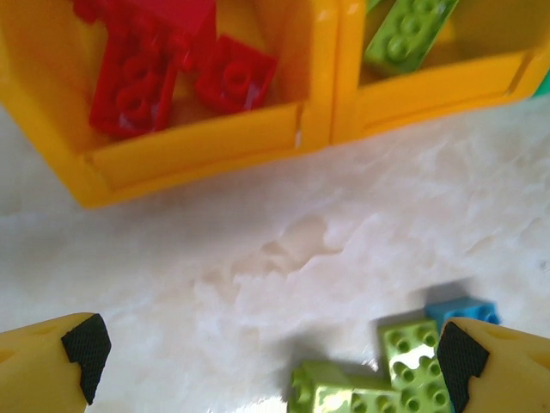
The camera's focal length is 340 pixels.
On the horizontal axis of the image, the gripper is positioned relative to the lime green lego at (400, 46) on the left.
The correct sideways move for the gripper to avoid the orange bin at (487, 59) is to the left.
